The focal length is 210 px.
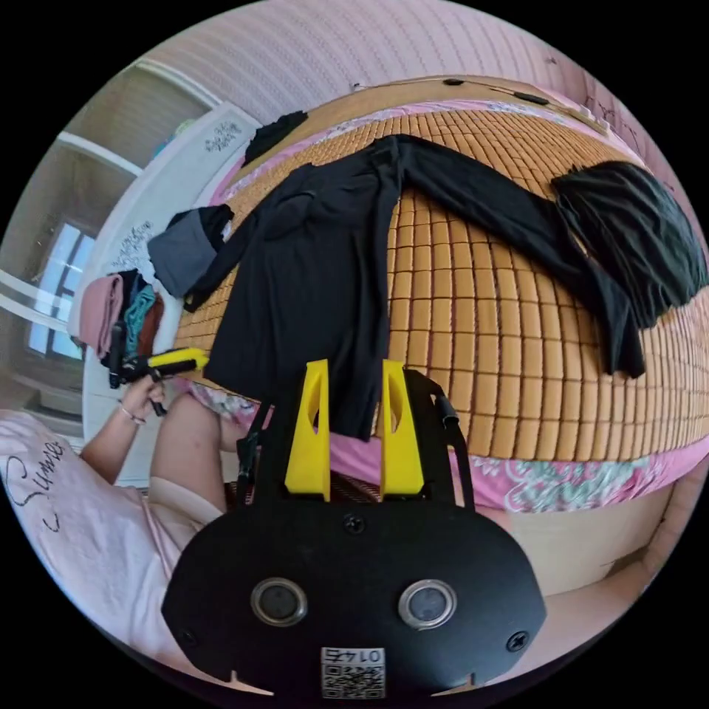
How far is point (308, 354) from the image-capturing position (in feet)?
0.850

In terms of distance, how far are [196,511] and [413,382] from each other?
49.2 centimetres

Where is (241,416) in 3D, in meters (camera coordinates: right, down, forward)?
(-0.201, 0.097, 0.326)

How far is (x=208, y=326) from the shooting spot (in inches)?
16.31

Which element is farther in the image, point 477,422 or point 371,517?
point 477,422

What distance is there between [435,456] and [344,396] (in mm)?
166

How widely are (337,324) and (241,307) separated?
21.2 centimetres

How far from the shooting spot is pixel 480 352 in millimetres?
179

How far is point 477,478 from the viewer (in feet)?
0.537

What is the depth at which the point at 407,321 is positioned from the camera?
219 millimetres

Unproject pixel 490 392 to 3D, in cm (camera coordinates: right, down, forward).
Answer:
(12.7, 2.9, 16.9)

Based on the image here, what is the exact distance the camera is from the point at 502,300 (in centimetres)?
17.6

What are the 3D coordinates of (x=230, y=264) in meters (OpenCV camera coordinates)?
(-0.302, -0.238, 0.420)

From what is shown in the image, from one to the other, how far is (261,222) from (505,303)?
19.66 inches

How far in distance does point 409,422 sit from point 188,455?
502mm

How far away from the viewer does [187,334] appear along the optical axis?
0.487 m

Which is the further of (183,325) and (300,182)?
(183,325)

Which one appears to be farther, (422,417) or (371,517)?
(422,417)

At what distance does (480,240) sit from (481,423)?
20.5 centimetres

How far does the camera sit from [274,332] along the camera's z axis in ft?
0.949

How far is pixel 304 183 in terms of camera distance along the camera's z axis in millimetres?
369

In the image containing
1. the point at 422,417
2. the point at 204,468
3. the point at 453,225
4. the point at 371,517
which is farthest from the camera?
the point at 204,468

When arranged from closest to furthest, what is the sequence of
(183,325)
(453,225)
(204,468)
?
(453,225) → (204,468) → (183,325)
